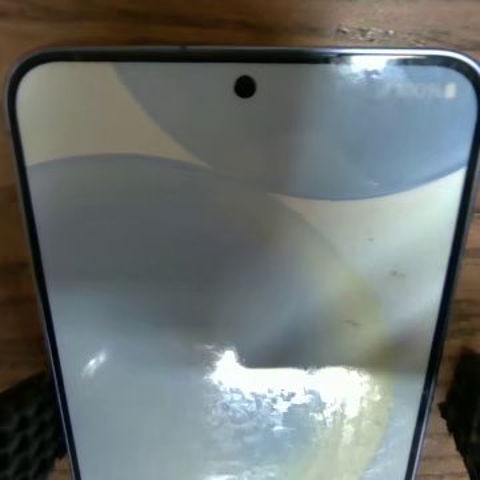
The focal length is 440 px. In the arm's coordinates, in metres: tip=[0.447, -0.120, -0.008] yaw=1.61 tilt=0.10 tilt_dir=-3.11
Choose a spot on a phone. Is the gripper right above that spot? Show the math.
Phone: pixel (247, 178)
Spot straight below the gripper: (241, 394)
Gap right in the picture ≈ 0.001 m
Gap up in the picture ≈ 0.050 m
Picture right, in the arm's axes = (cos(yaw), sin(yaw)) = (cos(1.61), sin(1.61)) = (-0.039, 0.999)
Picture up, in the arm's axes = (-sin(yaw), cos(yaw)) = (-0.999, -0.039)
Move = gap right · picture right + gap up · picture up = 0.001 · (-0.039, 0.999) + 0.050 · (-0.999, -0.039) = (-0.050, -0.001) m
New position = tip + move = (0.447, -0.120) + (-0.050, -0.001) = (0.397, -0.121) m
Distance to move = √((-0.050)² + (-0.001)²) = 0.050 m
Lined up (within 0.02 m)? 0.050 ≥ 0.02, so no
